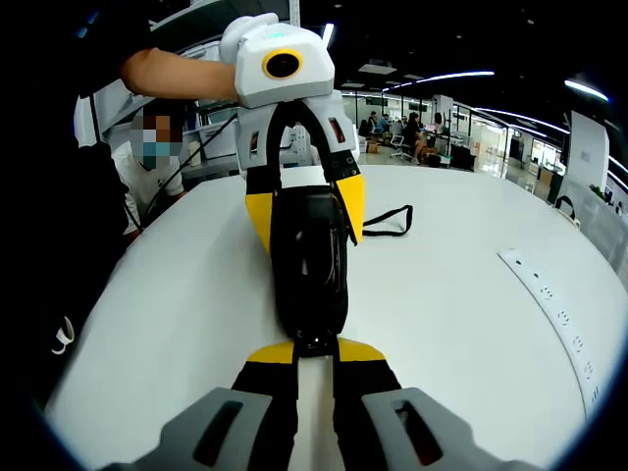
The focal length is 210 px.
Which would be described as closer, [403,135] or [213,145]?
[213,145]

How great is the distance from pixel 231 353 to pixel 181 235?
0.223m

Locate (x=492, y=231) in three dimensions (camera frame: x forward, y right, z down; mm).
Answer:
(239, 272, -17)

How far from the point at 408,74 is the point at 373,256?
19.886 ft

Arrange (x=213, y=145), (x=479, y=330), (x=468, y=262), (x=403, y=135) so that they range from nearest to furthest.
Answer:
(x=479, y=330)
(x=468, y=262)
(x=213, y=145)
(x=403, y=135)

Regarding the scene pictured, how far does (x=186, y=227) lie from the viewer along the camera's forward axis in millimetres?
290

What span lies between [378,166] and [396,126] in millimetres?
4905

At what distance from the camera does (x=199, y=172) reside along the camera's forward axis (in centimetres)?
100.2

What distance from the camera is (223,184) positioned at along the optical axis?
479 mm

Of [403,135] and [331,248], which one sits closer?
[331,248]

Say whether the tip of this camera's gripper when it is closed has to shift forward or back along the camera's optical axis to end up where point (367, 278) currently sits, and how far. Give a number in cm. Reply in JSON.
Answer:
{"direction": "forward", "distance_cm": 5.7}

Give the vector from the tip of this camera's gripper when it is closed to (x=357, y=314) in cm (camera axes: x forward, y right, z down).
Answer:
(2.4, 2.7, -0.7)

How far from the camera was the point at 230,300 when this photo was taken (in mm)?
164

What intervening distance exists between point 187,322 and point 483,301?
0.859ft

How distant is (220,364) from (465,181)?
65.1 centimetres

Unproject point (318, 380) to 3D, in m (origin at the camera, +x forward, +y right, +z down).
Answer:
(0.107, 0.001, 0.085)

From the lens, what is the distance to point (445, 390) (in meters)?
0.087

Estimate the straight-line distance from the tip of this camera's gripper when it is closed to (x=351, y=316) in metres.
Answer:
0.032

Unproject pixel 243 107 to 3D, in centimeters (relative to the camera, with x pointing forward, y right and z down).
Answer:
(14.1, -6.2, -11.4)

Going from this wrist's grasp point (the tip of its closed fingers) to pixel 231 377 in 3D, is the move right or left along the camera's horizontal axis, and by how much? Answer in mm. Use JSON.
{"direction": "left", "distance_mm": 60}

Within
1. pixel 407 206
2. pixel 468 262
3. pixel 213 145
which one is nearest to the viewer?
pixel 468 262

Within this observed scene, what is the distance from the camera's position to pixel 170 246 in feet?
0.797

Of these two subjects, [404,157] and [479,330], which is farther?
[404,157]

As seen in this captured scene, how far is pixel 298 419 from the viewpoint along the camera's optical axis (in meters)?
0.085

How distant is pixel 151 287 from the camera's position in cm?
17.2

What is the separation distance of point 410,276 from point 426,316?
0.156 ft

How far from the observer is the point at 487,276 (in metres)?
0.165
